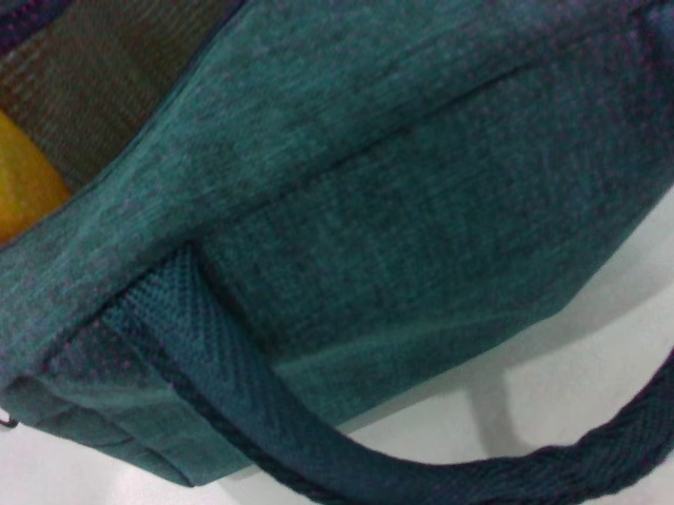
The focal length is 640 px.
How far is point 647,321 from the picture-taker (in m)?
0.235

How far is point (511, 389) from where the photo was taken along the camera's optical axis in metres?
0.246

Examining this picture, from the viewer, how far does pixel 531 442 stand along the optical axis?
237mm

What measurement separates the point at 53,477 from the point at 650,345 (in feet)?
0.907

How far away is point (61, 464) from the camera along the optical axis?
31.6cm

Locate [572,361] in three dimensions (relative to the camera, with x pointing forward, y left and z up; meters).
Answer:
(0.240, -0.085, -0.040)

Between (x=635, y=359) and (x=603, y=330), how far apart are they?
14mm

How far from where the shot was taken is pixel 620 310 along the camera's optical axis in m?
0.239

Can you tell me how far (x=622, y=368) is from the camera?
0.764 ft

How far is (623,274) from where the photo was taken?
0.797ft

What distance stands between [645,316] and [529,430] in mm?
60

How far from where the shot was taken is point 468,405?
251mm

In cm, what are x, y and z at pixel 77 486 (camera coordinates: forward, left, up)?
(30.7, 12.7, -11.1)

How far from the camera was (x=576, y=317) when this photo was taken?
24.3 centimetres

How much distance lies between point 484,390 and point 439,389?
0.059 ft

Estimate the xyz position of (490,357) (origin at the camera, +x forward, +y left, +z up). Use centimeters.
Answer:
(25.2, -5.8, -4.0)
